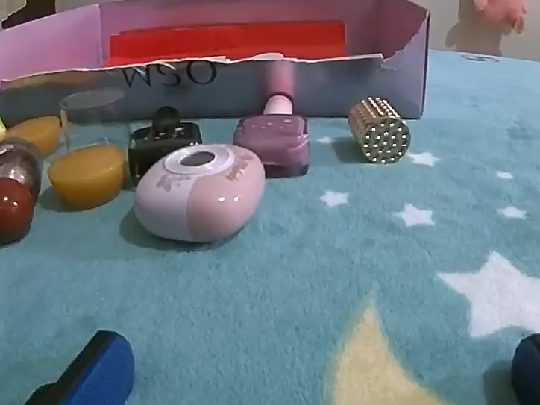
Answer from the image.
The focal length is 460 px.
### The arm sets a ruler down so it separates the purple bottle @ 274,143 from the dark red ball. Which side of the ruler is the purple bottle @ 274,143 on in the image, left or right?
(A) left (B) right
B

### Suppose someone stood far beyond both objects, looking straight back toward the camera. Which would be nearer to them, the studded cylinder @ 380,130 or the dark red ball?
(A) the dark red ball (B) the studded cylinder
B

### In a NumPy image array indexed as img[row, col] with row 0 at the top, is the row index of the purple bottle @ 274,143 larger than that of the dark red ball?
(A) no (B) yes
A

### In the camera image, the dark red ball is present on which side of the studded cylinder @ 380,130: right or left?
(A) left (B) right
A

